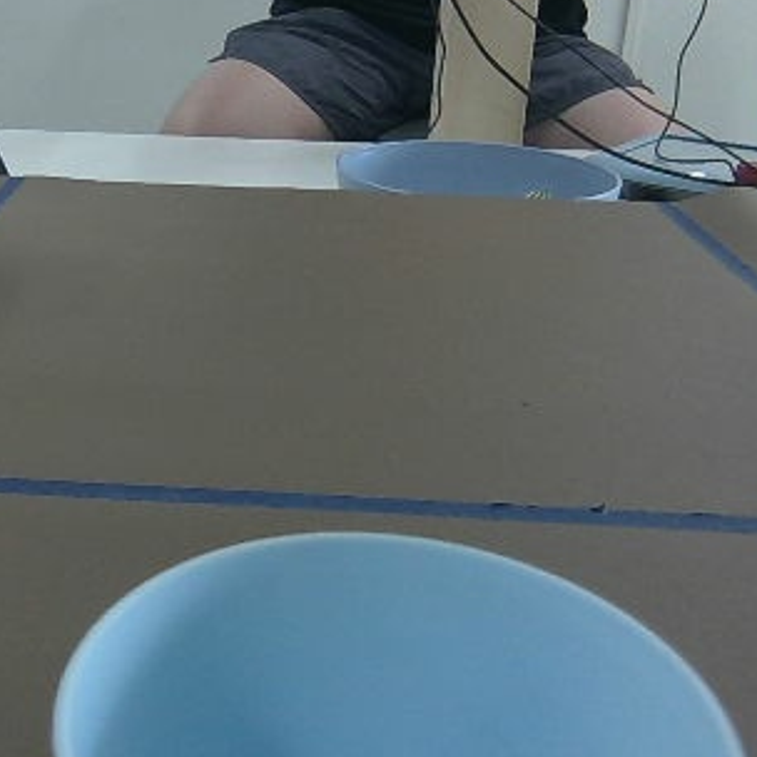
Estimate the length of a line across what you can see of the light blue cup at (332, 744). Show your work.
Physical span: about 7.9 cm
Edges: (56, 744), (738, 744)
Span in the image = 738 - 56 = 682 px
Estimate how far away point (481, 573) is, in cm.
15.6
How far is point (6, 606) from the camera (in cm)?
29.7
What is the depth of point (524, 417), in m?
0.413
